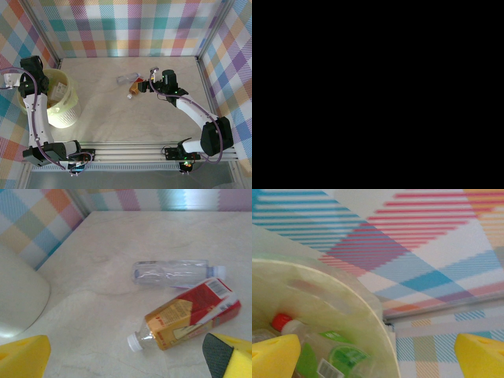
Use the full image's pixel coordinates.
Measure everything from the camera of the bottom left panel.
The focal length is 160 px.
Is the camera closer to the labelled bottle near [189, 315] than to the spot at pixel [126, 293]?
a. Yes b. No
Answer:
a.
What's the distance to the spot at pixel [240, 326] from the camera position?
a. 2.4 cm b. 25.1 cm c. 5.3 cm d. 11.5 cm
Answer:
b.
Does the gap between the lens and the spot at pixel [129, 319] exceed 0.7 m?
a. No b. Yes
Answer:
a.
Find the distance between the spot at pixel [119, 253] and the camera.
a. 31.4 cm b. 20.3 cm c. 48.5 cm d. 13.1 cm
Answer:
c.
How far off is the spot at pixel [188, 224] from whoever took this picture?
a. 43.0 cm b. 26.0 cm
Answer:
a.
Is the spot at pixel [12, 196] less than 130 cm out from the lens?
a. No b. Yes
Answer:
b.
